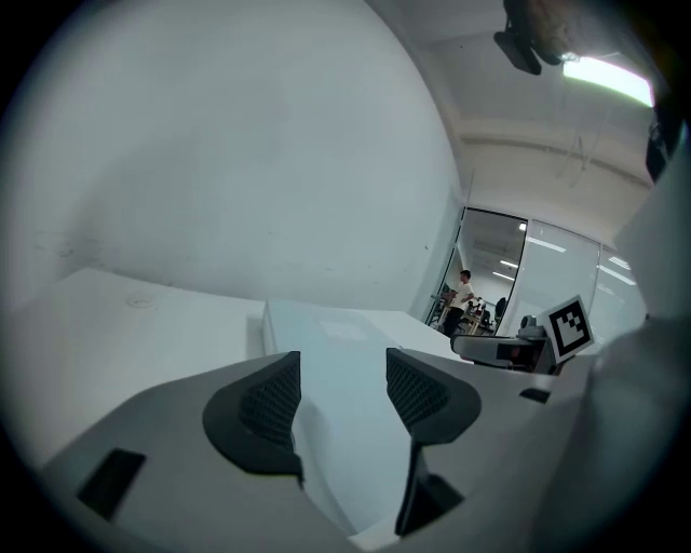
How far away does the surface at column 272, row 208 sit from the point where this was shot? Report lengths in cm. around 46.9 cm
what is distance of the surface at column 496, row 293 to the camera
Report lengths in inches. around 145.2 in
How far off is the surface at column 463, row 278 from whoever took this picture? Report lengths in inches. around 116.5 in
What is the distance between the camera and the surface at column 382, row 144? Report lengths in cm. around 65.3 cm
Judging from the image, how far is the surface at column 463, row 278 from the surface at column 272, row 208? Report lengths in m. around 3.682 m
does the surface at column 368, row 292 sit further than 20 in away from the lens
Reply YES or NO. YES
